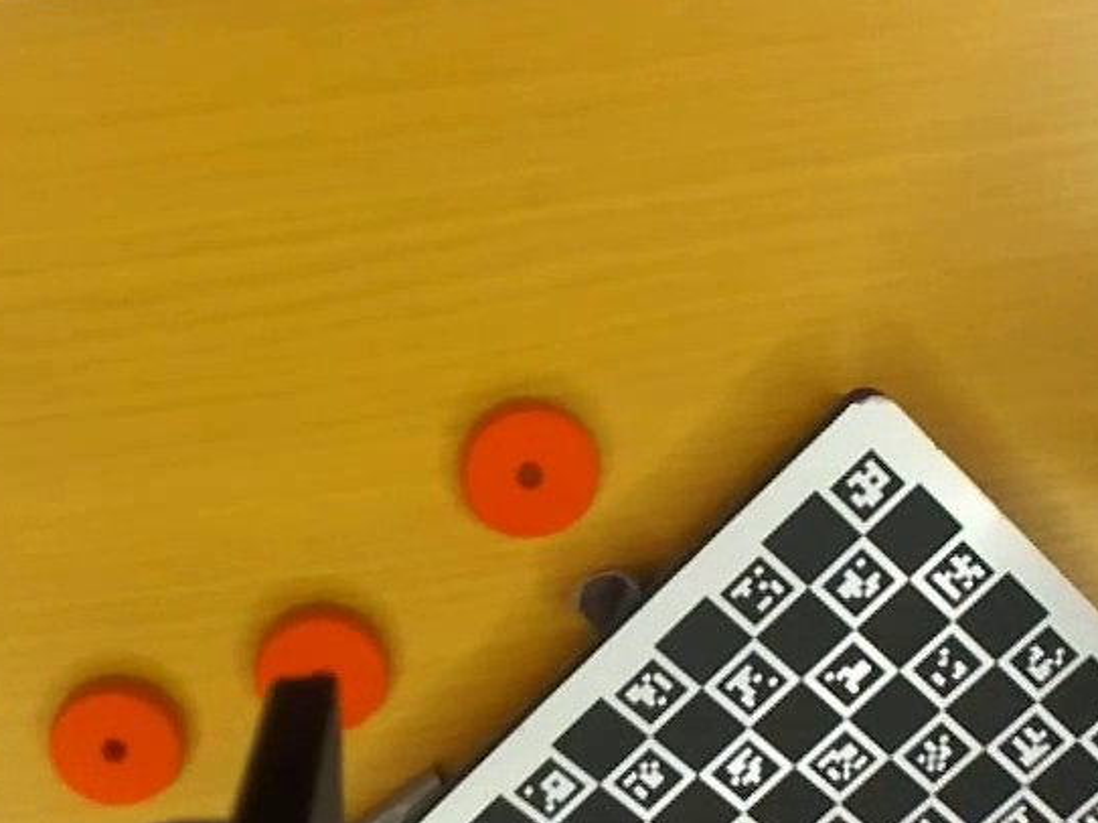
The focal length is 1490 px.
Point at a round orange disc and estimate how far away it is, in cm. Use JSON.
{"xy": [319, 643], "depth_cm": 40.4}
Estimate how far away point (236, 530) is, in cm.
40.3
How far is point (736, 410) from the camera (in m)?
0.40
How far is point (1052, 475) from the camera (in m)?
0.41
